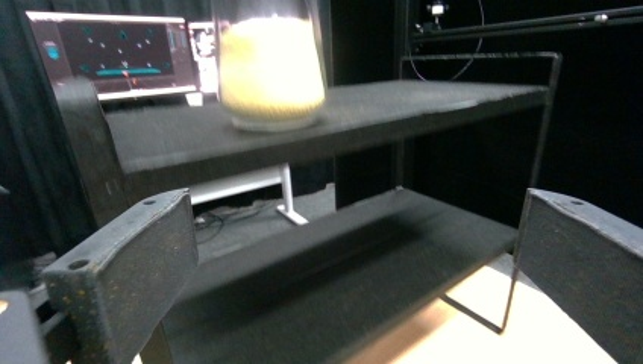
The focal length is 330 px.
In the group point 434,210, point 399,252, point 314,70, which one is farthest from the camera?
point 434,210

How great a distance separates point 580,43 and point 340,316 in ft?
3.643

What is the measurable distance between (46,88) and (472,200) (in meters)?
2.045

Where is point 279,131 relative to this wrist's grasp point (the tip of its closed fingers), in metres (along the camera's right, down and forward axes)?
(-0.032, -0.036, 0.068)

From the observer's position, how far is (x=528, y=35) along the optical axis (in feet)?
3.432

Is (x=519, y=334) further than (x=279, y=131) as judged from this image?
Yes

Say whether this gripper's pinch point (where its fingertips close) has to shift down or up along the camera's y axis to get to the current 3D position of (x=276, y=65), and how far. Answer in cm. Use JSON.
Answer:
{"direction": "up", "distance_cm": 6.6}

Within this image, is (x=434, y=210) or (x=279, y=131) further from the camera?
(x=434, y=210)

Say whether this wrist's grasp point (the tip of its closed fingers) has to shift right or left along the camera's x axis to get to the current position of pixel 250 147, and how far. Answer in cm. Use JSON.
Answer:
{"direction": "left", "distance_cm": 4.3}

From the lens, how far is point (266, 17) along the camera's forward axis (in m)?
0.161

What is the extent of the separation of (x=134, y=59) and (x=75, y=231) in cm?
100.6

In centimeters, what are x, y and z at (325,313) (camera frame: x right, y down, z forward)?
(0.4, 10.8, 27.2)

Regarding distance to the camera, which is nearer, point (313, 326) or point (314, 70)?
point (314, 70)

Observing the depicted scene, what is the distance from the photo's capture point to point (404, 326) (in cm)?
47.6

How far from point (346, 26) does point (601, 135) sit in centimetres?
93.9

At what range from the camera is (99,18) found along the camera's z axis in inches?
60.05

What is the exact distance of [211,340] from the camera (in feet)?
0.832

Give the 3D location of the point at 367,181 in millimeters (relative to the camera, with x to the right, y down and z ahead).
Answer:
(206, -7, 1458)

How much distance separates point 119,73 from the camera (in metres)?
1.613

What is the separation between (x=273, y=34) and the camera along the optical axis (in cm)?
16.1

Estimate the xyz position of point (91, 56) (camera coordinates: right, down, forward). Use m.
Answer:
(-1.076, -0.592, 1.535)

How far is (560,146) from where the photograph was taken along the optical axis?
1044 millimetres

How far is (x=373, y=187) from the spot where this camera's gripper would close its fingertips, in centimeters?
136.0

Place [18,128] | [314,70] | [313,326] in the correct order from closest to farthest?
1. [314,70]
2. [313,326]
3. [18,128]

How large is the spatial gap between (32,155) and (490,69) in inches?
83.40

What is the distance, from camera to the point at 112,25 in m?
1.563

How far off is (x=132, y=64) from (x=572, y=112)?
1868mm
